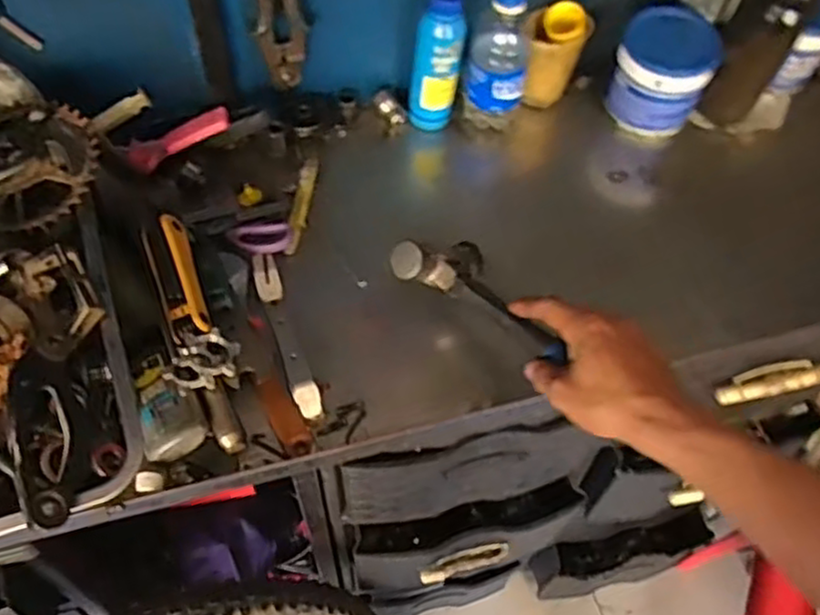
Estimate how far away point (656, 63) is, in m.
0.766
